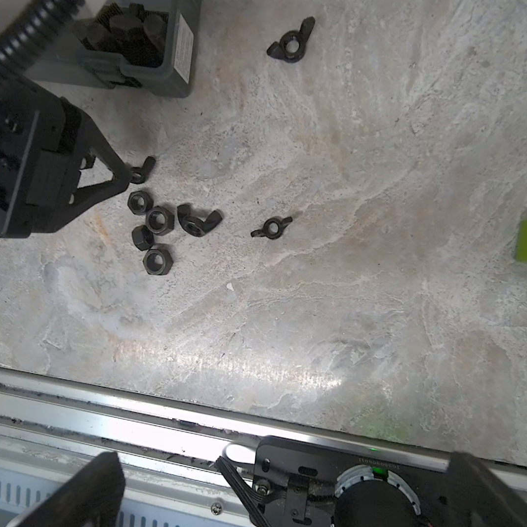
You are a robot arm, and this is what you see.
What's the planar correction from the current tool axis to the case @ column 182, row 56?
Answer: 3.2in to the left, then 4.5in up
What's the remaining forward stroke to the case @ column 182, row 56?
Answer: roughly 9.2in
